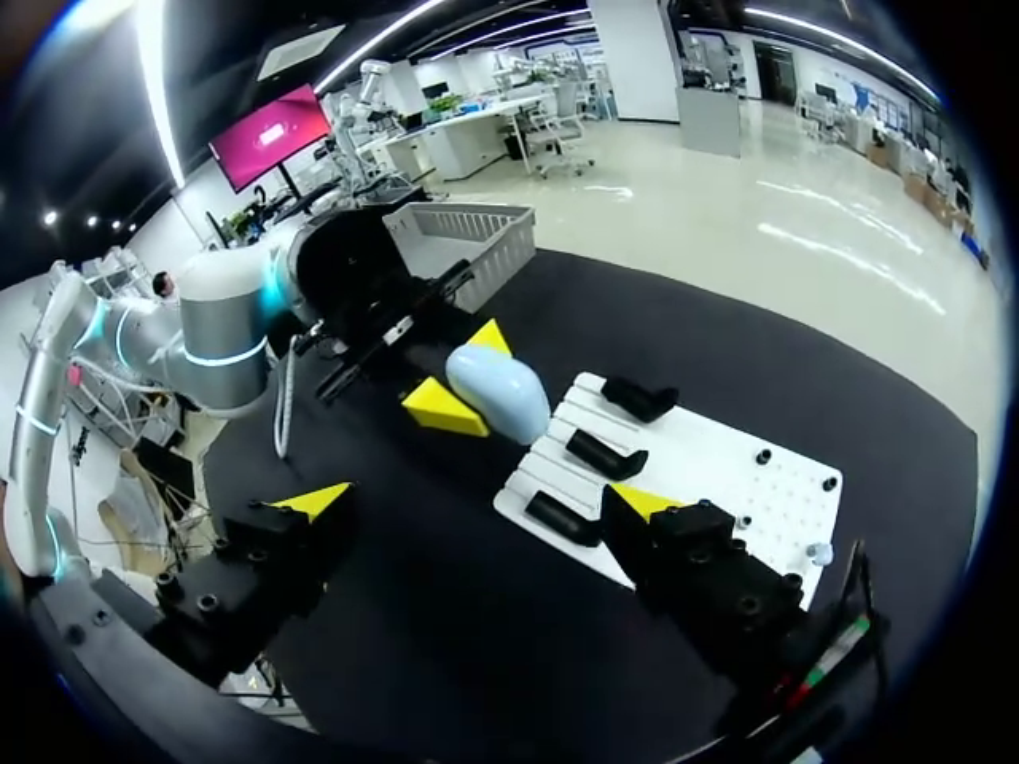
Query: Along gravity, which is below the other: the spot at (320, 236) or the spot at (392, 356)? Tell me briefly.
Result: The one that's lower is the spot at (392, 356).
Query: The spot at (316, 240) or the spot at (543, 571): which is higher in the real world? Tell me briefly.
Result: The one that's higher is the spot at (316, 240).
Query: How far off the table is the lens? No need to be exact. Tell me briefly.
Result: The lens's height over the table is 27 centimetres.
